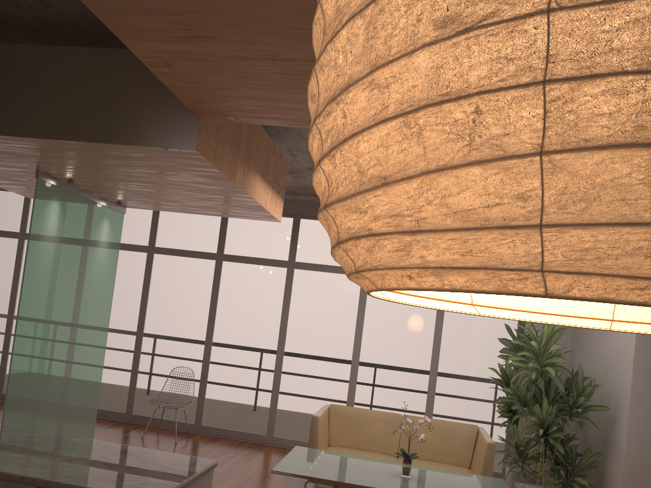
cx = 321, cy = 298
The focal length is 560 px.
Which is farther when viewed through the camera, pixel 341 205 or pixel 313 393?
pixel 313 393

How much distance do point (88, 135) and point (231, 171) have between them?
0.92 meters

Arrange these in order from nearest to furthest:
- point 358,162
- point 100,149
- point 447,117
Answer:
point 447,117 < point 358,162 < point 100,149

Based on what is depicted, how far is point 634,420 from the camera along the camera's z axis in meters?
3.10

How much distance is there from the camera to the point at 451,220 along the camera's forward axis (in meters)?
0.25

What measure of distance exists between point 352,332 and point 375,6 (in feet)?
23.6

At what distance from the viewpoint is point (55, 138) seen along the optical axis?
11.0ft

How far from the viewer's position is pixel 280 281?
762cm

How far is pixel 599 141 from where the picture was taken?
0.68 feet

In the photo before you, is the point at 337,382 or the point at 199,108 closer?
the point at 199,108

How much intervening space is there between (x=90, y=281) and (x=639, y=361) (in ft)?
14.4

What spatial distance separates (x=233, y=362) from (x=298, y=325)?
1035mm

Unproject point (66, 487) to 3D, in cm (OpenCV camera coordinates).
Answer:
(-111, 82, 244)

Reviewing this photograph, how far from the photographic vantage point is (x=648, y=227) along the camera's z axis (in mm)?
210

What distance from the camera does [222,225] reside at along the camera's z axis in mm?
7788

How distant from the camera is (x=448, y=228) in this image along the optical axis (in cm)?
25

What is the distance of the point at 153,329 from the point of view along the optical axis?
7863 millimetres

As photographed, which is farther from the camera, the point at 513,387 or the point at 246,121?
the point at 513,387

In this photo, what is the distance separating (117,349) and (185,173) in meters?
4.82

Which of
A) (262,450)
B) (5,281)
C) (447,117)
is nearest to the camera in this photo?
(447,117)

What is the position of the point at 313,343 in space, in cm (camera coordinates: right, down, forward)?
(-11, 60, 750)

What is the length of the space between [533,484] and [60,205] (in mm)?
5499

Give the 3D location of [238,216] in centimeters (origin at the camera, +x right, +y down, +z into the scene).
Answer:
(-78, -77, 531)
